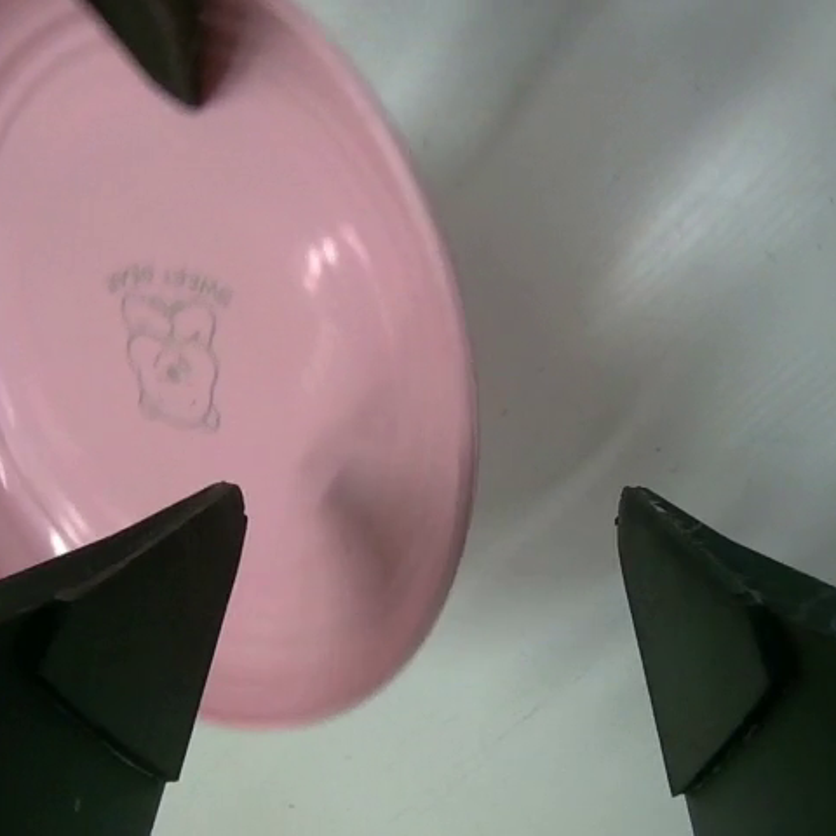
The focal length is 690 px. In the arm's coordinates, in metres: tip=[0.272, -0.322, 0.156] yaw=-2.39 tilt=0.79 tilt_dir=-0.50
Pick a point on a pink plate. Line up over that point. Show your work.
Pink plate: at (169, 300)
Going straight down, the gripper lands at: (546, 418)
Offset right in the image ≈ -0.074 m
Offset up in the image ≈ 0.045 m
Image right, in the arm's axes = (cos(yaw), sin(yaw)) = (cos(-2.39), sin(-2.39)) = (-0.731, -0.683)
Image up, in the arm's axes = (-sin(yaw), cos(yaw)) = (0.683, -0.731)
Move = offset right · image right + offset up · image up = -0.074 · (-0.731, -0.683) + 0.045 · (0.683, -0.731) = (0.085, 0.018) m
New position = tip + move = (0.272, -0.322) + (0.085, 0.018) = (0.357, -0.304) m
Length of the move = √(0.085² + 0.018²) = 0.087 m
Lined up before moving (within 0.02 m)? 0.087 ≥ 0.02, so no
